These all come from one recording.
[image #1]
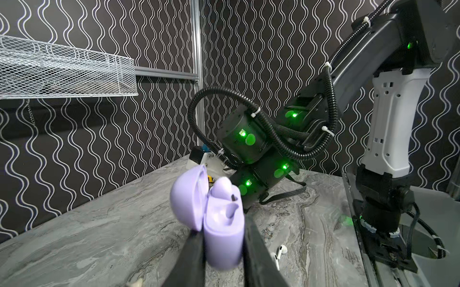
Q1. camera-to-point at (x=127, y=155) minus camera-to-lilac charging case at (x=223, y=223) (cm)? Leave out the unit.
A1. 57.6

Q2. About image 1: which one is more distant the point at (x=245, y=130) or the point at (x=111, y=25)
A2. point at (x=111, y=25)

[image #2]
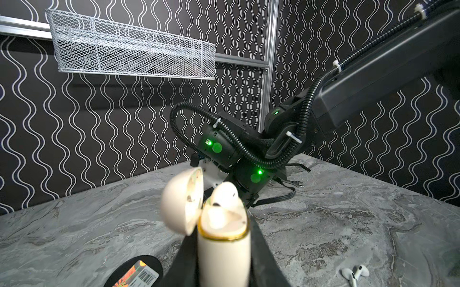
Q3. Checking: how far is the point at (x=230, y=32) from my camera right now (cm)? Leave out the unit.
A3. 74.5

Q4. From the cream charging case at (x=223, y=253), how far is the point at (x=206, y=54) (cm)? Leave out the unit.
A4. 55.4

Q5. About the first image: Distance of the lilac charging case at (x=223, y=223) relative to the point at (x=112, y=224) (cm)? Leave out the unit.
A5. 48.3

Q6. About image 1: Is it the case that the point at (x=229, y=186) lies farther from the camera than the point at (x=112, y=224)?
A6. No

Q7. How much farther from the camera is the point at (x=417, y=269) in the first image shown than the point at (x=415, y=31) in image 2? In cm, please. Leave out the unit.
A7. 12.7

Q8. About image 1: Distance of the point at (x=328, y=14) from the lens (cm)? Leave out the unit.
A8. 56.8

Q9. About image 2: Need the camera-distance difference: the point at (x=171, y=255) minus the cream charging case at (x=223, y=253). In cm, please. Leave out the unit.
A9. 24.4

